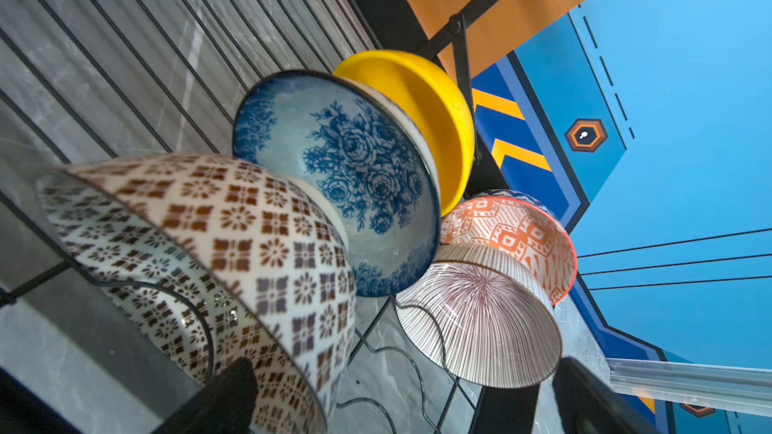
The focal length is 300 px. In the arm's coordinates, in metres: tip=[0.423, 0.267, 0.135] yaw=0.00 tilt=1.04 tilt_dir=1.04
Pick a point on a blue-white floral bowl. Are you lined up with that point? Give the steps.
Blue-white floral bowl: pixel (313, 129)
Spot straight below the gripper: (274, 353)
Offset right in the picture ≈ -0.014 m (measured parallel to the ground, though from here the point appears right of the landing spot)
Offset up in the picture ≈ 0.116 m
Picture right, in the arm's axes = (cos(yaw), sin(yaw)) = (cos(0.00), sin(0.00)) = (1.000, 0.000)
Picture up, in the arm's axes = (-sin(yaw), cos(yaw)) = (0.000, 1.000)
Move = offset right × picture right + offset up × picture up = -0.014 × (1.000, 0.000) + 0.116 × (0.000, 1.000) = (-0.014, 0.116) m
Target = tip + move = (0.423, 0.267) + (-0.014, 0.116) = (0.409, 0.383) m
Length of the move = √((-0.014)² + 0.116²) = 0.117 m
Lined up (within 0.02 m)? 0.117 ≥ 0.02, so no
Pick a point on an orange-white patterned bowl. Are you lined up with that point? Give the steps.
Orange-white patterned bowl: pixel (497, 222)
Spot straight below the gripper: (274, 353)
Offset right in the picture ≈ 0.178 m
Offset up in the picture ≈ 0.104 m
Picture right, in the arm's axes = (cos(yaw), sin(yaw)) = (cos(0.00), sin(0.00)) = (1.000, 0.000)
Picture up, in the arm's axes = (-sin(yaw), cos(yaw)) = (0.000, 1.000)
Move = offset right × picture right + offset up × picture up = 0.178 × (1.000, 0.000) + 0.104 × (0.000, 1.000) = (0.178, 0.104) m
Target = tip + move = (0.423, 0.267) + (0.178, 0.104) = (0.601, 0.371) m
Length of the move = √(0.178² + 0.104²) = 0.206 m
Lined up (within 0.02 m)? 0.206 ≥ 0.02, so no
